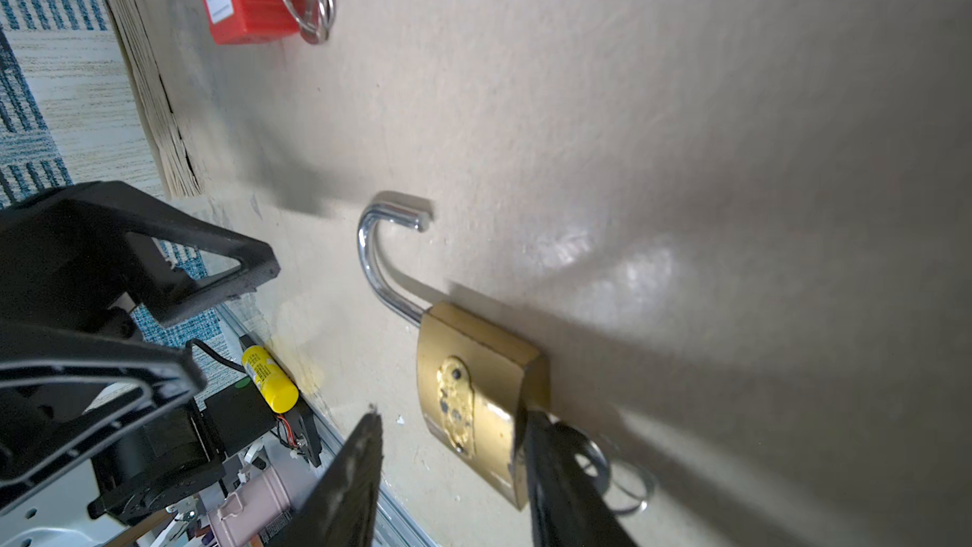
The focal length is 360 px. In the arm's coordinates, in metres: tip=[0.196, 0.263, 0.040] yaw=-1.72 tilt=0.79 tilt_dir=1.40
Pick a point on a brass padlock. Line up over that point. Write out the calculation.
Brass padlock: pixel (483, 373)
Going straight down, the gripper lands at: (474, 414)
Error right in the image ≈ 0.001 m
Error up in the image ≈ 0.013 m
Image right, in the arm's axes = (cos(yaw), sin(yaw)) = (cos(-1.72), sin(-1.72)) = (-0.149, -0.989)
Image up, in the arm's axes = (-sin(yaw), cos(yaw)) = (0.989, -0.149)
Move = error right * image right + error up * image up = 0.001 * (-0.149, -0.989) + 0.013 * (0.989, -0.149) = (0.013, -0.003) m
New position = tip + move = (0.196, 0.263) + (0.013, -0.003) = (0.209, 0.260) m
Length of the move = sqrt(0.013^2 + (-0.003)^2) = 0.013 m
Lined up already (within 0.02 m)? 0.013 < 0.02, so yes
